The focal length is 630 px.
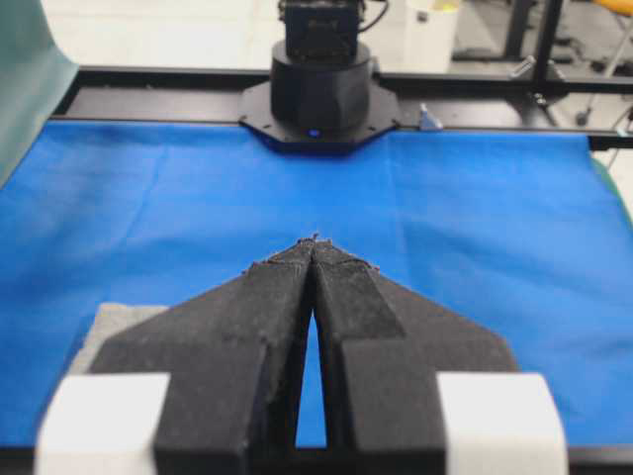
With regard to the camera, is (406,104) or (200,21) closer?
(406,104)

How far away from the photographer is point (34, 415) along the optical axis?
92mm

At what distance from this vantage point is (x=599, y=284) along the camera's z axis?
1.836 feet

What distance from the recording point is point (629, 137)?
757 millimetres

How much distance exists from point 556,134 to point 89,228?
1.793 feet

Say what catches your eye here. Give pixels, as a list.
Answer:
- sponge [124, 319]

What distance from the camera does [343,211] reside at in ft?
2.10

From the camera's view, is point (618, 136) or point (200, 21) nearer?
point (618, 136)

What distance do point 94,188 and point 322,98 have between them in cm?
27.3

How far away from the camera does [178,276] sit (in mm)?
157

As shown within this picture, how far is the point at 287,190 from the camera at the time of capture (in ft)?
2.20

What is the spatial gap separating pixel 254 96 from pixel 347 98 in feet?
0.48

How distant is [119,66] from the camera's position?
35.95 inches

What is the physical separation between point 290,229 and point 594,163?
0.37 m

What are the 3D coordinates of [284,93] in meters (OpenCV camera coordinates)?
(-0.025, -0.165, 0.743)

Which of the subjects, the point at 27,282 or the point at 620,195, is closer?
the point at 27,282

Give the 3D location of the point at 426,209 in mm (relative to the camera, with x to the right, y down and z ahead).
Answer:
(125, -25, 647)

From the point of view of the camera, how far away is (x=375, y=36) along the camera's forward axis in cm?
297.8
